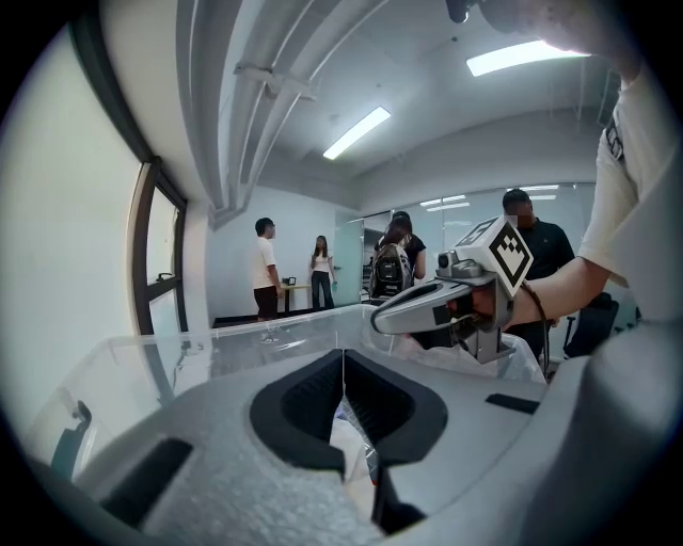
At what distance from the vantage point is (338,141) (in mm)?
1823

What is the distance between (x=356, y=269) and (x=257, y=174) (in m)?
3.045

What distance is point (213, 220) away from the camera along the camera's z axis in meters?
2.178

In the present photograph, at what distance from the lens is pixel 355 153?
278.9 centimetres

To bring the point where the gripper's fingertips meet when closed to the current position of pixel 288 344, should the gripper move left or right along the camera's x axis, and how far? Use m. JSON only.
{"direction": "left", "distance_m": 0.129}

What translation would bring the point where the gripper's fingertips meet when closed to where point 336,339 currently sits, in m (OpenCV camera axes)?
(-0.024, 0.131, 0.318)

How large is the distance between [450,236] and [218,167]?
129.16 inches

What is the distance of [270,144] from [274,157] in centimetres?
228.9

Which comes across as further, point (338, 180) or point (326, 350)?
point (338, 180)

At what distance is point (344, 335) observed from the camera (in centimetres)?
44.5

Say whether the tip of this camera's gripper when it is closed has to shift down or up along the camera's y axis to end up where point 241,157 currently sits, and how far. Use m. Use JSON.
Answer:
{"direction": "up", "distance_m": 1.035}

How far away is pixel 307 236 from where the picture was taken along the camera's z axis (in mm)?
3230

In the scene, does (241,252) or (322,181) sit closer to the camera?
(241,252)

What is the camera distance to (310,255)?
327.7cm

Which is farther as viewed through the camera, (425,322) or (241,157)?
(241,157)

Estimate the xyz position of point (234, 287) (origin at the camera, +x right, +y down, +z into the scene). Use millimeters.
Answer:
(-1894, 247, 2507)

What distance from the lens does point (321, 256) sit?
121.39 inches

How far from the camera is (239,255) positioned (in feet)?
8.271

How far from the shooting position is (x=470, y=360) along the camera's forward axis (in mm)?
270

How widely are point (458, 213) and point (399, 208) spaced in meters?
1.200

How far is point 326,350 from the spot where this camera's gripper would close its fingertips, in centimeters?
33.2

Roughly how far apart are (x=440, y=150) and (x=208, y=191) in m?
3.538

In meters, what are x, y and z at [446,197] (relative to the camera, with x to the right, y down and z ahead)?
(1.808, -1.318, 2.370)

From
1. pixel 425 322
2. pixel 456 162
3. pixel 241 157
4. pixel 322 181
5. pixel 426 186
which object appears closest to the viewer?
pixel 425 322

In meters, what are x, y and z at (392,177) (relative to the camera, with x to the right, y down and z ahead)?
(1.069, -2.073, 3.099)

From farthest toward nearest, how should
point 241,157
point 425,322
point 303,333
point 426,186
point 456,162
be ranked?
point 426,186 → point 456,162 → point 241,157 → point 303,333 → point 425,322

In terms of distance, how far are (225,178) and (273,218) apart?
1.323m
